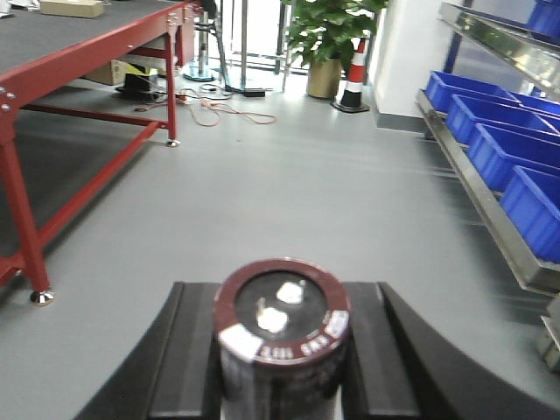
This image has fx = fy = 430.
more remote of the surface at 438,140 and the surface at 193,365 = The surface at 438,140
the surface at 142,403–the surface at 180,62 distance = 2.66 m
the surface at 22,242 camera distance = 1.39 m
